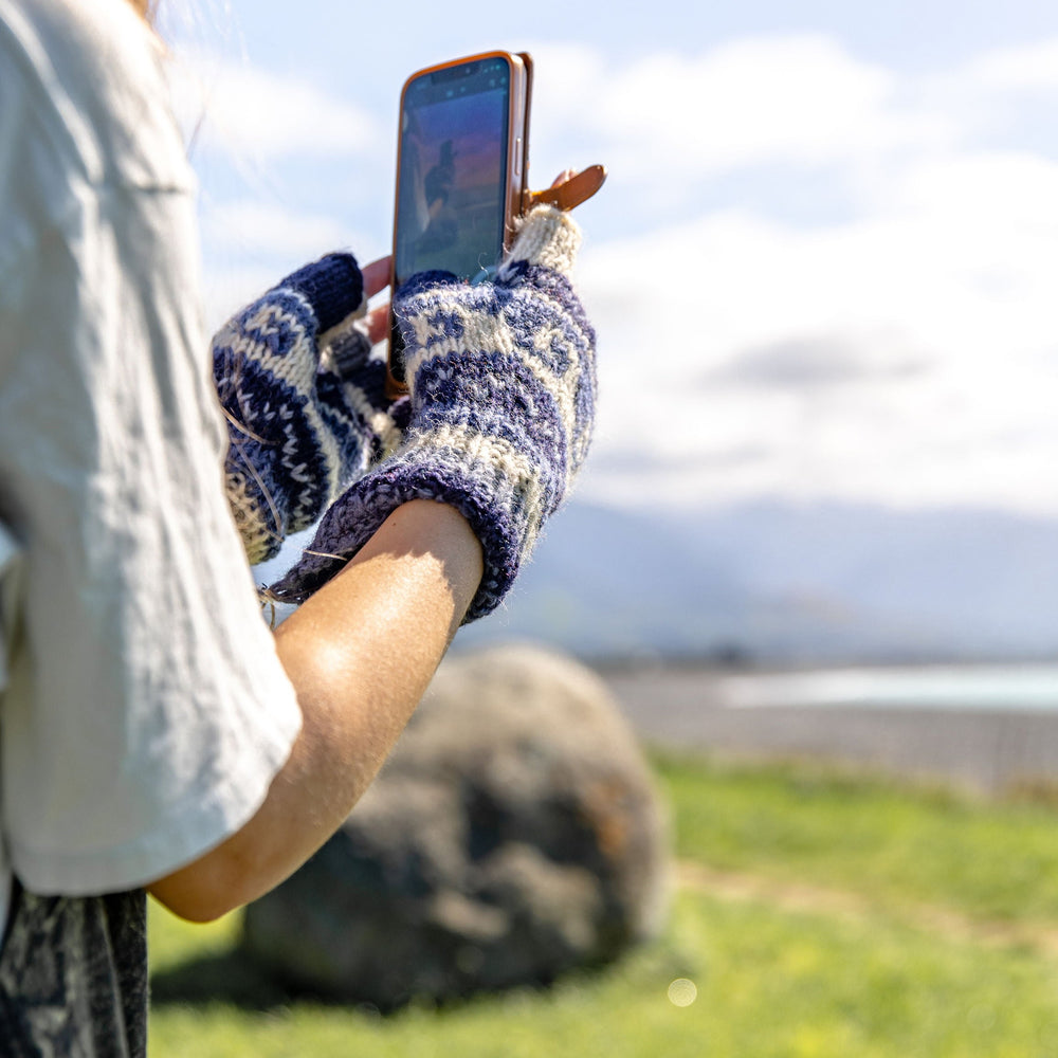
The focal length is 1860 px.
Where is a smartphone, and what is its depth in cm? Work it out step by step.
Pixel: (459, 172)
Edges: (402, 391), (491, 52)
Size in the image = √((491 - 402)² + (391 - 52)²) = 350 px
Physical size ≈ 15.7 cm
Distance from the camera = focal length · physical size / size in the image = 1860 · 15.7 / 350 = 83.4 cm
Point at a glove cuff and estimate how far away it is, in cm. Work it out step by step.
Pixel: (400, 491)
Edges: (271, 586), (535, 512)
Size in the image = √((535 - 271)² + (586 - 512)²) = 274 px
Physical size ≈ 10.1 cm
Distance from the camera = focal length · physical size / size in the image = 1860 · 10.1 / 274 = 68.6 cm
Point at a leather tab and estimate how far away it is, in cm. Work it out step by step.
Pixel: (569, 190)
Edges: (523, 208), (605, 176)
Size in the image = √((605 - 523)² + (208 - 176)²) = 88 px
Physical size ≈ 3.9 cm
Distance from the camera = focal length · physical size / size in the image = 1860 · 3.9 / 88 = 82.4 cm
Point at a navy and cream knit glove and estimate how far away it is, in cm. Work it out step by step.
Pixel: (481, 409)
Edges: (297, 600), (573, 222)
Size in the image = √((573 - 297)² + (600 - 222)²) = 468 px
Physical size ≈ 18.3 cm
Distance from the camera = focal length · physical size / size in the image = 1860 · 18.3 / 468 = 72.7 cm
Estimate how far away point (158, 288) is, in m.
0.561
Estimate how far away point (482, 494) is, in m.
0.675
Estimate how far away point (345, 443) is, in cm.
82.9
